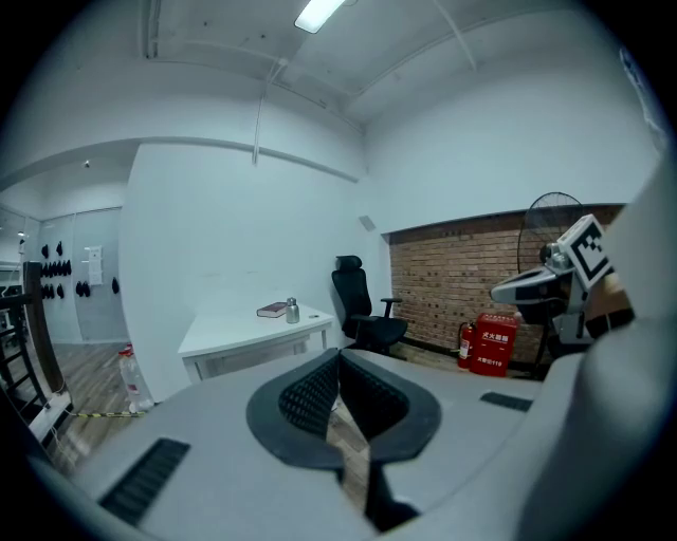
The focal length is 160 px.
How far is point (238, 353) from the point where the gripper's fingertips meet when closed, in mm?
790

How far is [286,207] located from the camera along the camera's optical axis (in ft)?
4.58

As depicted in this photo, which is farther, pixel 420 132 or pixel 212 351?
pixel 420 132

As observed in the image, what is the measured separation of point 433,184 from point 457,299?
1.26 metres

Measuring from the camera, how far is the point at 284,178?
4.500ft

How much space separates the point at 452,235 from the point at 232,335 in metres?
2.04

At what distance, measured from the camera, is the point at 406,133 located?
1.53 m

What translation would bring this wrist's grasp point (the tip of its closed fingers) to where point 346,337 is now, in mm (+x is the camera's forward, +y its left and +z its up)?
(1717, -97, -758)

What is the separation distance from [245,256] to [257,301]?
38.4cm

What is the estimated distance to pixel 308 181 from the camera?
1541 millimetres

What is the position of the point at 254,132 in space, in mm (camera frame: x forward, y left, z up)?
(1114, 773, 1281)

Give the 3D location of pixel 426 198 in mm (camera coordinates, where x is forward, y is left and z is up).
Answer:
(1496, -951, 769)

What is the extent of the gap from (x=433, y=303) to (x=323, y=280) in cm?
129.1

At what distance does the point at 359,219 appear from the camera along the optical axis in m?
1.99

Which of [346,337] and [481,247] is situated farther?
[346,337]

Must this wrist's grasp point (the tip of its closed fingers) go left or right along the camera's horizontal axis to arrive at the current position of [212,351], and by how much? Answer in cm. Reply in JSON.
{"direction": "left", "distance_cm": 55.1}

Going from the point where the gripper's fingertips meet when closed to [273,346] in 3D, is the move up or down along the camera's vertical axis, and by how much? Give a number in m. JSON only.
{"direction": "down", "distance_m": 0.342}

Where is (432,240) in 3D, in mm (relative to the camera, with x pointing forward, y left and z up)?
(1646, -1069, 336)

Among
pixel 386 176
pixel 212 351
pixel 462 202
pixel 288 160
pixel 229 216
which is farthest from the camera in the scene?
pixel 386 176

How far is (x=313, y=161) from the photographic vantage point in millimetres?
1509

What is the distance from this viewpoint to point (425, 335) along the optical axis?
1.75 metres

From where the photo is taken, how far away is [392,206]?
5.908ft

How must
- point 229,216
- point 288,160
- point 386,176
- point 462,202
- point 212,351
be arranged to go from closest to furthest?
point 212,351 < point 229,216 < point 462,202 < point 288,160 < point 386,176

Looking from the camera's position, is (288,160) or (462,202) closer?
(462,202)

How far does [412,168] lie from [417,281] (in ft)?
4.39

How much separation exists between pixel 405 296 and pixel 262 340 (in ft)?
5.76

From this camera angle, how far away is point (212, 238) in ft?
3.34
